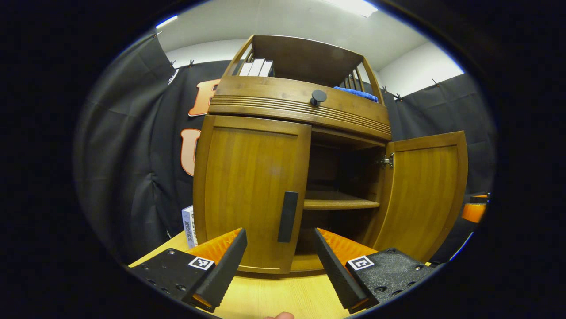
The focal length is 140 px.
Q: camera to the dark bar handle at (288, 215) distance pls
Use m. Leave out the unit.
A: 0.293
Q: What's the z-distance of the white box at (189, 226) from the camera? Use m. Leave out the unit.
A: 0.411
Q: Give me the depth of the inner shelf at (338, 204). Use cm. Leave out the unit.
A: 36.2
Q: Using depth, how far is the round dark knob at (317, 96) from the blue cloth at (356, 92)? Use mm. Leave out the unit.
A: 207
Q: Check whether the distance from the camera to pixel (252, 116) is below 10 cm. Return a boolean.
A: false
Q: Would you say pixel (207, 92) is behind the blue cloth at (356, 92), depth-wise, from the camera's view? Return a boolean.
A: true
